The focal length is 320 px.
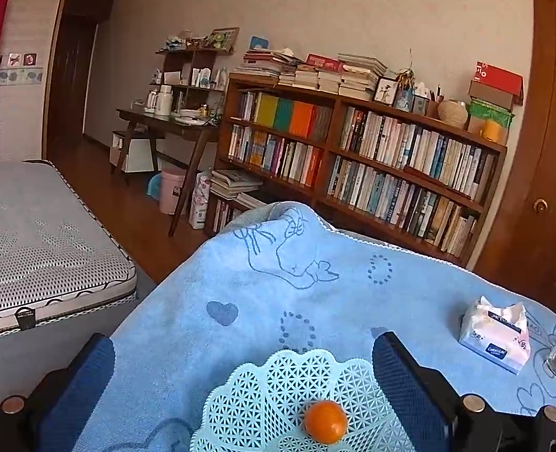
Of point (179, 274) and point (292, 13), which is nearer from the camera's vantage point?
point (179, 274)

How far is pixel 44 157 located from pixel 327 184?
2977 mm

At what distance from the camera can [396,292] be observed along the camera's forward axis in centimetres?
50.8

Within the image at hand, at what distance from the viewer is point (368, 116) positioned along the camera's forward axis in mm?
1472

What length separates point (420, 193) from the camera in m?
1.366

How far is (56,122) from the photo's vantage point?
13.697 feet

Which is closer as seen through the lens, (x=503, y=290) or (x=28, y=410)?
(x=28, y=410)

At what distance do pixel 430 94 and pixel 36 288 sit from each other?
1677 mm

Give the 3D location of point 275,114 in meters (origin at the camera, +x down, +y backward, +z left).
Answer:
(-0.667, -1.857, 0.002)

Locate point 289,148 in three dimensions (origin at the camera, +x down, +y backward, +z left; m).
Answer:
(-0.443, -1.818, -0.068)

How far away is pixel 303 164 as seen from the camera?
69.62 inches

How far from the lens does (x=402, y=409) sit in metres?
0.084

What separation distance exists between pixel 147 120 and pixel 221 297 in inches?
92.74

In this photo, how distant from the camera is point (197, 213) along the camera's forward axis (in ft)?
7.247

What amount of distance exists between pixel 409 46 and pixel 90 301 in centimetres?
174.4

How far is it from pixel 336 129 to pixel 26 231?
4.869 feet

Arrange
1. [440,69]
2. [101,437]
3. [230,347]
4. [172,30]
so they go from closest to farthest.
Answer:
[101,437] < [230,347] < [440,69] < [172,30]

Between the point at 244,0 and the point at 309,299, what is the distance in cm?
244.4

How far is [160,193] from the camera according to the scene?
8.303 feet

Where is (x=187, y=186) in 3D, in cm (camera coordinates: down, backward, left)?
(-27.5, -213.0, 61.3)

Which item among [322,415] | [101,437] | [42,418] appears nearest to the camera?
[42,418]

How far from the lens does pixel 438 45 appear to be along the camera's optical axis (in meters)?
1.239

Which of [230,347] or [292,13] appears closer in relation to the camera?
[230,347]
